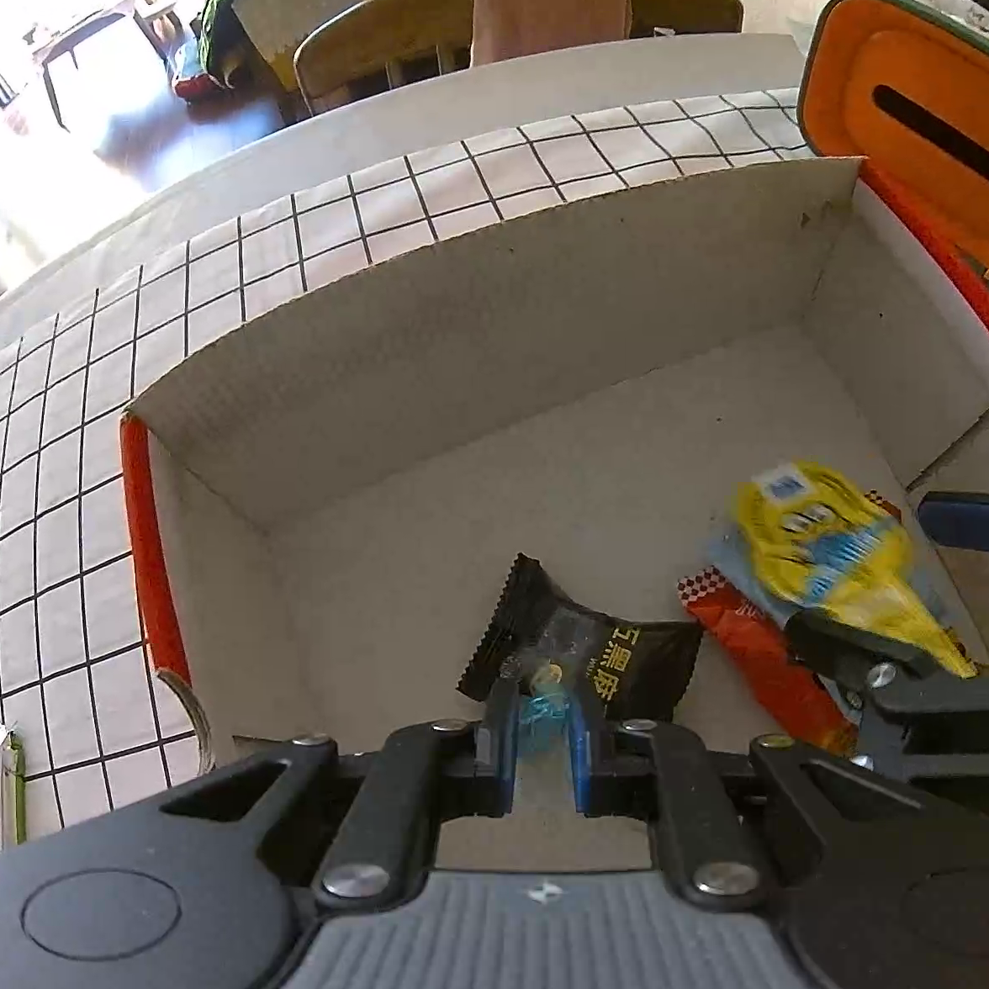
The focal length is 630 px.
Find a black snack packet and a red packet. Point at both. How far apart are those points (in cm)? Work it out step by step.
Black snack packet: pixel (635, 669), depth ≈ 19.1 cm
Red packet: pixel (785, 688), depth ≈ 19.7 cm
Offset across the image ≈ 5.4 cm
Depth offset = 19.7 − 19.1 = 0.6 cm
Straight-line distance = √(offset across the image² + depth offset²) = √(5.4² + 0.6²) = 5.4 cm
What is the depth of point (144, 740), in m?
0.22
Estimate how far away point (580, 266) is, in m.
0.19
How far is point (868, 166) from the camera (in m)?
0.18
